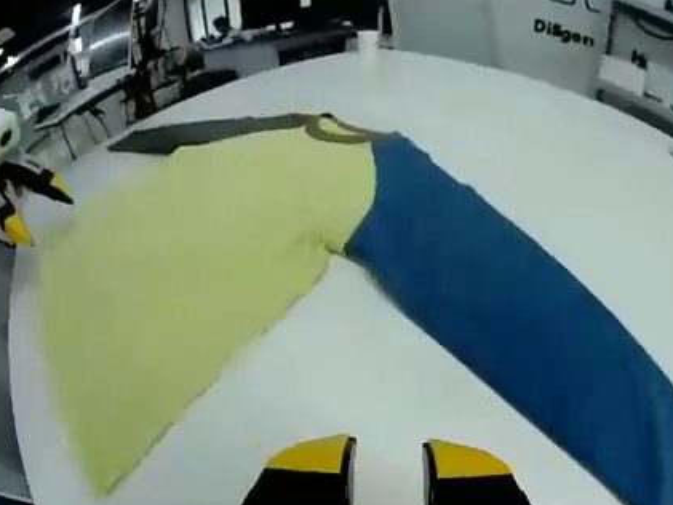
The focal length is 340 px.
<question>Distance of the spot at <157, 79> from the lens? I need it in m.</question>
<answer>Depth: 3.710 m.</answer>
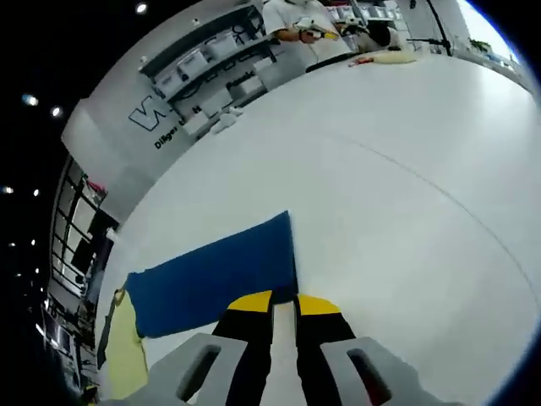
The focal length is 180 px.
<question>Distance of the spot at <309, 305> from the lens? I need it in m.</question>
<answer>Depth: 0.086 m.</answer>
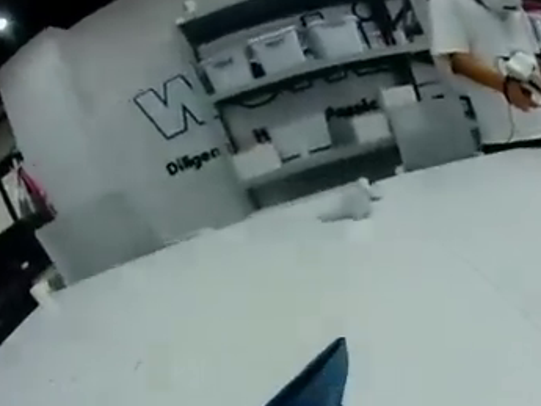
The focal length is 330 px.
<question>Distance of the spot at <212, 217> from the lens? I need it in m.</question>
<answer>Depth: 2.647 m.</answer>
